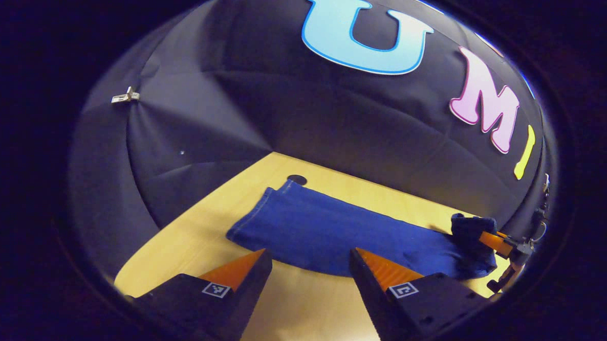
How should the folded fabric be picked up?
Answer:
Pinch an edge and lift gently.
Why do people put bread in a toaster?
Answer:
People put bread in a toaster to make it warm, brown and crisp.
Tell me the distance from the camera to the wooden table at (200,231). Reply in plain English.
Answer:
About 0.225 m from the camera.
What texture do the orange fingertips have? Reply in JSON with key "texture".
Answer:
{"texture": "ridged"}
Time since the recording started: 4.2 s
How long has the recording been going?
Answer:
The recording has been going for 4.2 s.
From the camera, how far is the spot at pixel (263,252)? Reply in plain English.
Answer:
About 0.130 m.
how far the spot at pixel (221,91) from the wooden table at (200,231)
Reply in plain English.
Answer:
Roughly 0.453 m.
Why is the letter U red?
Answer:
The letter U is actually light blue, not red.
